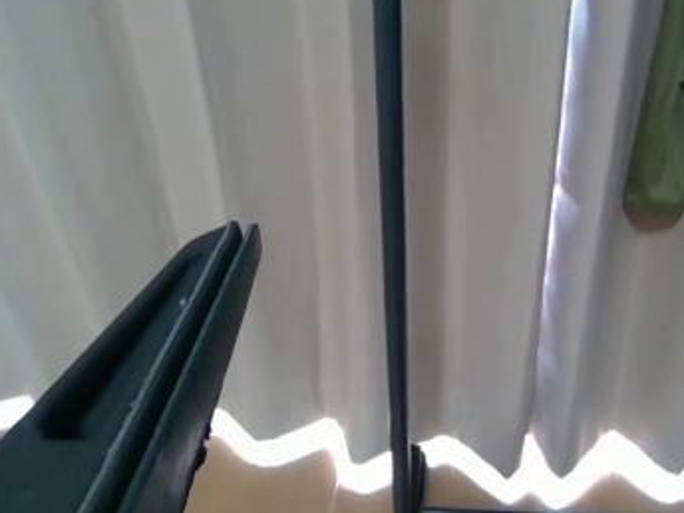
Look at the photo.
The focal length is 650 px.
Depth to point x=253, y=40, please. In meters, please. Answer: About 0.725 m
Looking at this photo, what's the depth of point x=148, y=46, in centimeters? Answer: About 76.4 cm
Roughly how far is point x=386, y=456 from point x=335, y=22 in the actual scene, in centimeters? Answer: About 65.7 cm
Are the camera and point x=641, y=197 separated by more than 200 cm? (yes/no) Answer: No
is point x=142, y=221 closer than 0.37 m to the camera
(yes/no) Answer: No
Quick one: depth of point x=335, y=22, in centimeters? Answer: About 69.9 cm
